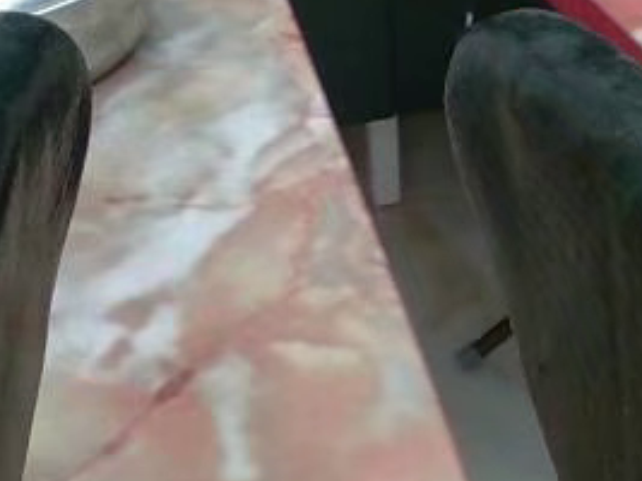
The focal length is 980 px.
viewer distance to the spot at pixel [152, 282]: 0.258 metres.
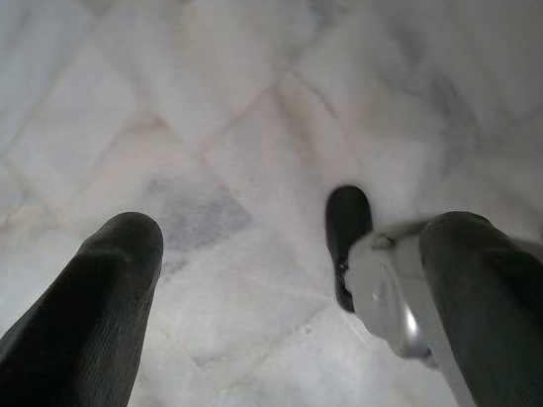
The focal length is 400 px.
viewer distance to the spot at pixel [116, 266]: 0.074 metres.
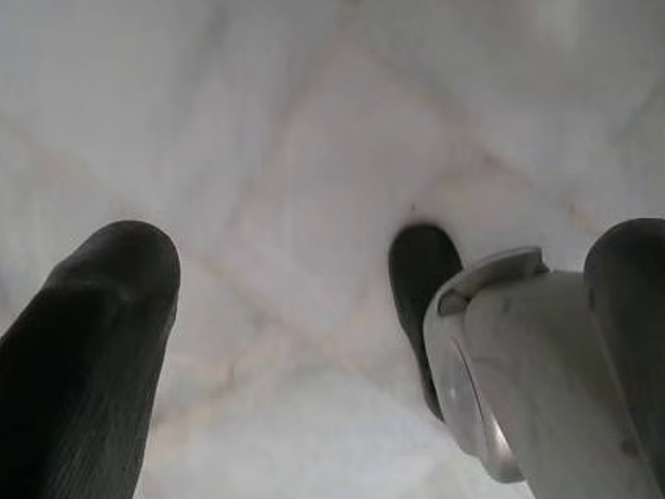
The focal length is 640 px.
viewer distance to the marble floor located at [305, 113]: 0.586 metres.
